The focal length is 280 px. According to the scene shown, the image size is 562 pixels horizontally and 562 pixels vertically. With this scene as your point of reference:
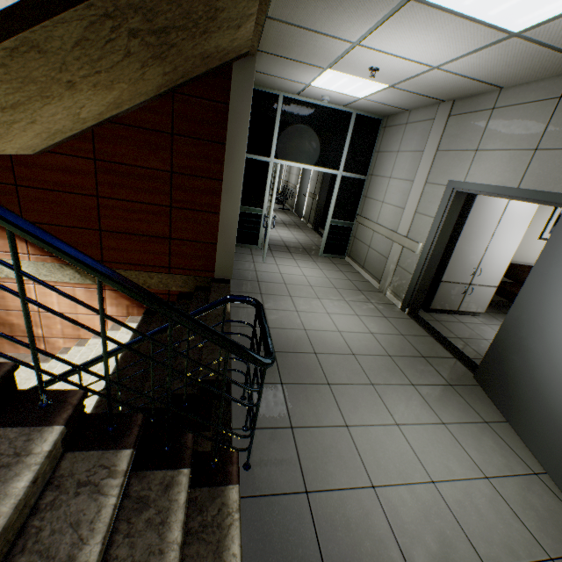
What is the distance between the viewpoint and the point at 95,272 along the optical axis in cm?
115

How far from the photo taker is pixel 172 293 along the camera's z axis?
192 inches

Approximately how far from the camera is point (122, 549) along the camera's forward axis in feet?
4.00

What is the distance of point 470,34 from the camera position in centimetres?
245

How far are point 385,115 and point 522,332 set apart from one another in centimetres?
507

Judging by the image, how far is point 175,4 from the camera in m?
1.88

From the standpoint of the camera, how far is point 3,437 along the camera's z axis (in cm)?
122

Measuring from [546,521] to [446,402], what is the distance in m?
1.06

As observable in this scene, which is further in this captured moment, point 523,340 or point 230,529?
point 523,340

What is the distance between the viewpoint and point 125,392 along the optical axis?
301cm

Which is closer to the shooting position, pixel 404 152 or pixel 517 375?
pixel 517 375

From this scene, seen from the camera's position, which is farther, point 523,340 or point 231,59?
point 231,59

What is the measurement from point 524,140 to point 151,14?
12.6 ft

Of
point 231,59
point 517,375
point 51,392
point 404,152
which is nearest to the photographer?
point 51,392

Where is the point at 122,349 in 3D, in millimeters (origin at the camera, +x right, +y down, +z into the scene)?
(-1245, 541, 2207)

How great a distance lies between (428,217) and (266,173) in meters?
3.44

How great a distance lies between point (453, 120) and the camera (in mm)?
4207

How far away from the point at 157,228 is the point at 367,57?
362cm

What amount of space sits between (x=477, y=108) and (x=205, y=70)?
3631 mm

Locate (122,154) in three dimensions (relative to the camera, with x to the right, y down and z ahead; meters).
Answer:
(-2.21, -1.76, 3.92)

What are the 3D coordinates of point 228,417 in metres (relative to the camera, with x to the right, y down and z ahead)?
(-0.43, 1.13, 2.33)

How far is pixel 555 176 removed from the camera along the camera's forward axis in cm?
284

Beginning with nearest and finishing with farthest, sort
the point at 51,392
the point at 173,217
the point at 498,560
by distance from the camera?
the point at 51,392 < the point at 498,560 < the point at 173,217
